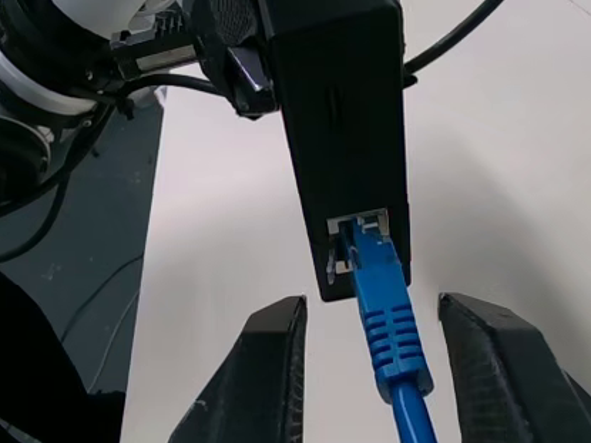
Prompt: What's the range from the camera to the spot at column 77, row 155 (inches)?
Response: ~12.3 inches

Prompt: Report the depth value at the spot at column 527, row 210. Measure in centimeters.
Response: ~30.9 centimeters

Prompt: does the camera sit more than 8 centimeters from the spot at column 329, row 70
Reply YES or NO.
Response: YES

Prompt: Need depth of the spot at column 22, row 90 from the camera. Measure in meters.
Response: ~0.267 meters

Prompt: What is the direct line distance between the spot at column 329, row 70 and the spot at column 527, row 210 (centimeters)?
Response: ~23.2 centimeters

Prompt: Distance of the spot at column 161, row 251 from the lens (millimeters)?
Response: ~418 millimeters

